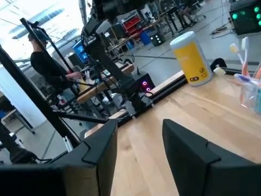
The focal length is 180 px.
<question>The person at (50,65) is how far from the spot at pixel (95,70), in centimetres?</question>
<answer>61.0</answer>
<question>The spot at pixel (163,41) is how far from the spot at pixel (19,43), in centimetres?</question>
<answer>434.8</answer>
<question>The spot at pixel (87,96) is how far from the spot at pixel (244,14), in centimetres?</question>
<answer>300.2</answer>
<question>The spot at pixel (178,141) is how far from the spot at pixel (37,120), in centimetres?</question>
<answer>634.2</answer>
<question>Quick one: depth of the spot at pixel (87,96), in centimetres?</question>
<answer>203.0</answer>
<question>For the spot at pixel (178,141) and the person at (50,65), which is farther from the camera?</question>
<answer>person at (50,65)</answer>
